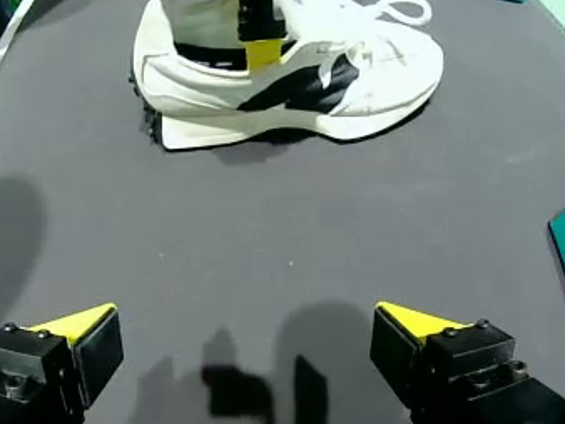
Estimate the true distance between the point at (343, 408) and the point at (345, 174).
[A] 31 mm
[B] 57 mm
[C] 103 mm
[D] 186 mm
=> [D]
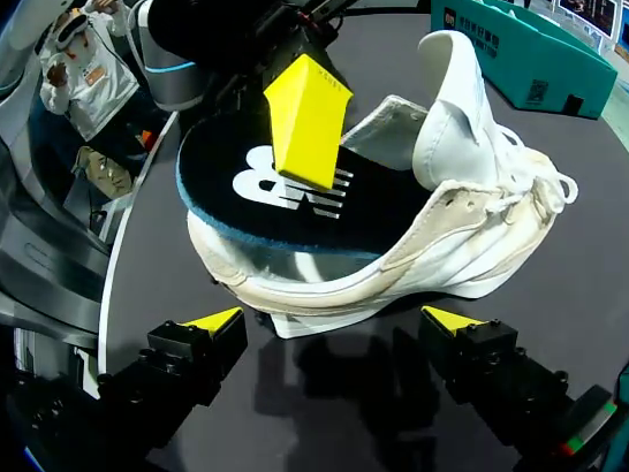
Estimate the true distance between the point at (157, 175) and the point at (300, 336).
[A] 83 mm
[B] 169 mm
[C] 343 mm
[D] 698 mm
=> [C]
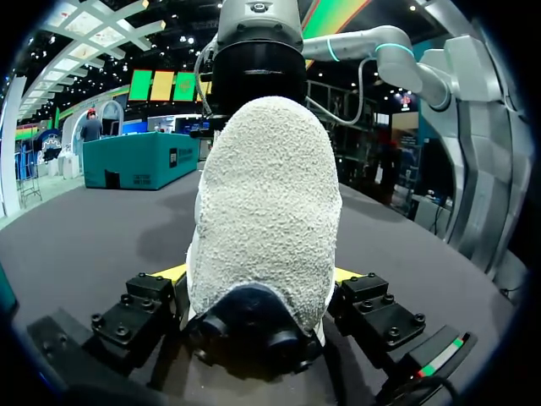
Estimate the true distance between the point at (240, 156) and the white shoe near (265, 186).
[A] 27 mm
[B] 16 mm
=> [B]
